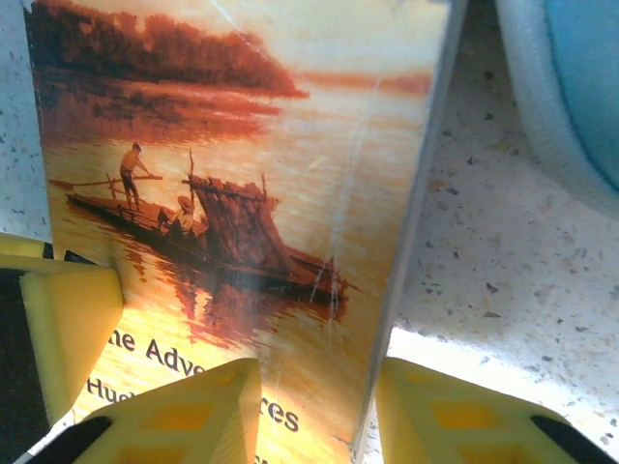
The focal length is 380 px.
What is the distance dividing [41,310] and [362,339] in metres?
0.07

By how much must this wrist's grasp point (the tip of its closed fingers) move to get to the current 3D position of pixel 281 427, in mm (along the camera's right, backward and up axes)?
(-9, -6, -16)

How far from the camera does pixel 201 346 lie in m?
0.10

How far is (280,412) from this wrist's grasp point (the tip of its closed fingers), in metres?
0.01

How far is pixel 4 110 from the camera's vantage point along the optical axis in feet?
0.43

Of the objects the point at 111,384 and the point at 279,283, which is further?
the point at 111,384

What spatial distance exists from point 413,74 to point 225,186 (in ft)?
0.15

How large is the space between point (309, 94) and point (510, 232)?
5.7cm

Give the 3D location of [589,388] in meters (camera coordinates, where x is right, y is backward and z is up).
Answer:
(0.070, -0.094, -0.038)

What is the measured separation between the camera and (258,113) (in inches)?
2.98

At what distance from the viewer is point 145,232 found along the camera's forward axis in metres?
0.10

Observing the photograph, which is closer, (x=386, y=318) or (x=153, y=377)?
(x=386, y=318)

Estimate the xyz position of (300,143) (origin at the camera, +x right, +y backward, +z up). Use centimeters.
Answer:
(-0.2, -7.4, 1.8)

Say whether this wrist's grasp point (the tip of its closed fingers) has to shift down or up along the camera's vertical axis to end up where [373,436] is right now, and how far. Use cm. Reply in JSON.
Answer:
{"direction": "down", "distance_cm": 3.0}

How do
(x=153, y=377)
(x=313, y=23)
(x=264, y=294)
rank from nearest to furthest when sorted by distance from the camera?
(x=313, y=23) < (x=264, y=294) < (x=153, y=377)

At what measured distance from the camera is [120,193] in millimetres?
98

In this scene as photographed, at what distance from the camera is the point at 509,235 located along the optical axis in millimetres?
90

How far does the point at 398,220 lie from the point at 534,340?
0.184 feet

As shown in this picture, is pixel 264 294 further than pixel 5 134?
No

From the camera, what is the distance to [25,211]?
0.468 ft

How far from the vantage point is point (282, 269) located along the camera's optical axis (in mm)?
84

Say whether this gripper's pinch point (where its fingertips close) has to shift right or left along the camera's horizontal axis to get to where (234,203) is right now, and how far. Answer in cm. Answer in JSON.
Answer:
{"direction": "left", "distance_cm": 1.8}

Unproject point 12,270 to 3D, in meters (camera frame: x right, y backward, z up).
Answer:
(-0.061, -0.077, -0.007)

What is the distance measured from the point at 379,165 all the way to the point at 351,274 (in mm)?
23

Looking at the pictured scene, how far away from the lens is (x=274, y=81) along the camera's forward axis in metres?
0.07

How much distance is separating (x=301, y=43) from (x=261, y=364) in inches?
2.89

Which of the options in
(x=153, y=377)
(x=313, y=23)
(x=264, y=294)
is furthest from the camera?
(x=153, y=377)
